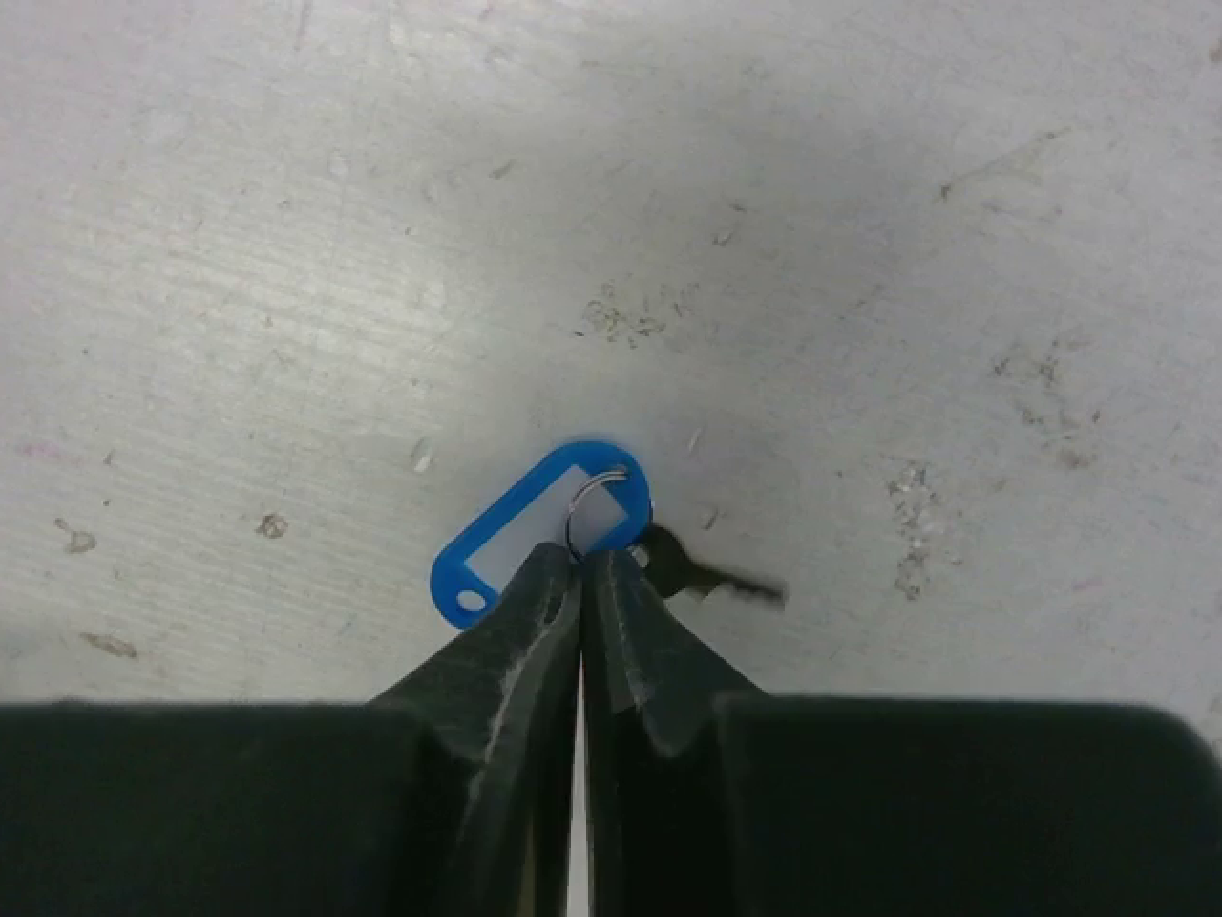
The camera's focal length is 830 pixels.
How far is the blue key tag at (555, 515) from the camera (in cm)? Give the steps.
Real span ≈ 4.6 cm
Edge pixels: (430, 580), (640, 472)
Span in the image = √((640 − 430)² + (580 − 472)²) = 236 px
Depth = focal length × real span / span in the image = 830 × 4.6 / 236 = 16.2 cm
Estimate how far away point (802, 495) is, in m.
0.154
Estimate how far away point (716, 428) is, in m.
0.148
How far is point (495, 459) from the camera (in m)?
0.150
